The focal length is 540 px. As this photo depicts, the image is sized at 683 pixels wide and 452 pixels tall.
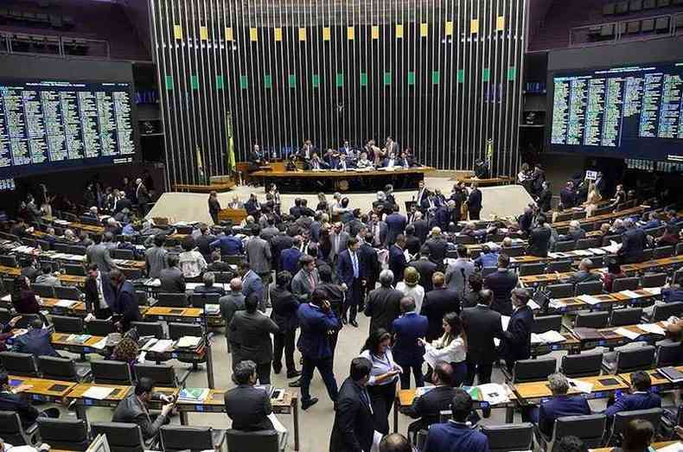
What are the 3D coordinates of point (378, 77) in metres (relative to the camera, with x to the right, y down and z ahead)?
(1.39, -5.61, 20.42)

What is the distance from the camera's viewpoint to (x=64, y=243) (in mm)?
10961

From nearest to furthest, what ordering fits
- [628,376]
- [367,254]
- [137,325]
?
[628,376] → [137,325] → [367,254]

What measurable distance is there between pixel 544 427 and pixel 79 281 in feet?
24.9

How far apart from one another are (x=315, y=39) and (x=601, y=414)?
59.4 feet

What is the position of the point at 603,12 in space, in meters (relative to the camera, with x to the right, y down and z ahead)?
(8.21, -6.68, 16.94)

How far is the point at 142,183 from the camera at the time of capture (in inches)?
657

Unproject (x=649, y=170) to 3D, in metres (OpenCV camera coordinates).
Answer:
(8.70, -1.56, 15.28)

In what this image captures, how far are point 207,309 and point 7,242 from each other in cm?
676

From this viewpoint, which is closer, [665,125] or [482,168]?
[665,125]

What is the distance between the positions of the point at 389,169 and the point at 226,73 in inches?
295

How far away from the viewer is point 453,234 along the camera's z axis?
11211mm

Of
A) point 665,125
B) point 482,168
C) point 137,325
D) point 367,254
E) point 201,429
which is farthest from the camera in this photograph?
point 482,168

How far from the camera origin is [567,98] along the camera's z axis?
15594mm

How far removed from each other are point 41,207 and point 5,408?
10.3 m

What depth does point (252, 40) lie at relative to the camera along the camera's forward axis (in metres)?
19.8

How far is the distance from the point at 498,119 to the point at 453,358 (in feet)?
50.5

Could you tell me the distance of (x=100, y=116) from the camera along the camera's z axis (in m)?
15.5

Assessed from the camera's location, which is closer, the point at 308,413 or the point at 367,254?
the point at 308,413

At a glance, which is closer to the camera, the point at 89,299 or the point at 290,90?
the point at 89,299

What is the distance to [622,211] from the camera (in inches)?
527

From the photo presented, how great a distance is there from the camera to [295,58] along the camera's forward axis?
20.2 m

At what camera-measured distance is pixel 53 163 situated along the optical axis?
14.3 meters
